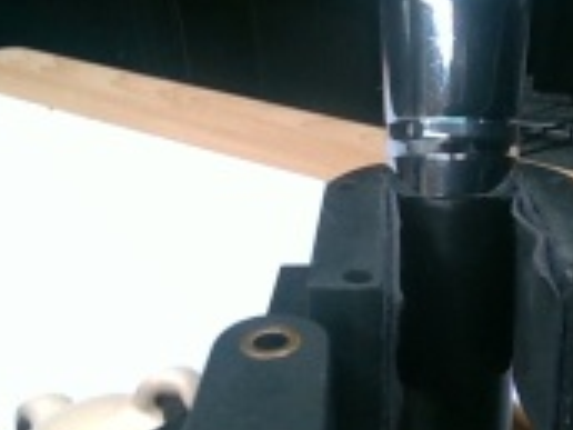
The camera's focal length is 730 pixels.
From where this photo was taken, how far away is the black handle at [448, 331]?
0.090 m
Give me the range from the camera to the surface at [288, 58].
1.627 m
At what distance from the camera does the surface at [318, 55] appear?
1.582 m
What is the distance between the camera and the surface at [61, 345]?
0.269 m
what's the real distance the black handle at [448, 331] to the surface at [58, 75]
0.523 m
